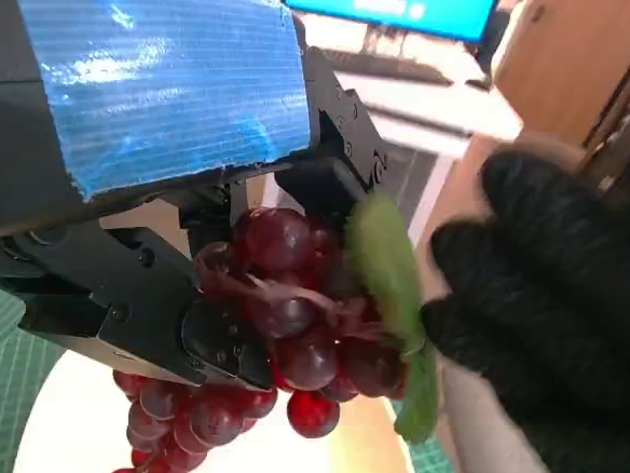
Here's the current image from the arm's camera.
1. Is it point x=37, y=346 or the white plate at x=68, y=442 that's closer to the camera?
white plate at x=68, y=442
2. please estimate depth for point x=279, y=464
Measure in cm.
31.0
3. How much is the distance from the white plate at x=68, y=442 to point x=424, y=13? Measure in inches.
48.0
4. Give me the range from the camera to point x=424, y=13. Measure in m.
1.130
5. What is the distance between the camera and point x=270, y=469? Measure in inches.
12.1
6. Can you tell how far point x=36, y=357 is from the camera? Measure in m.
0.344
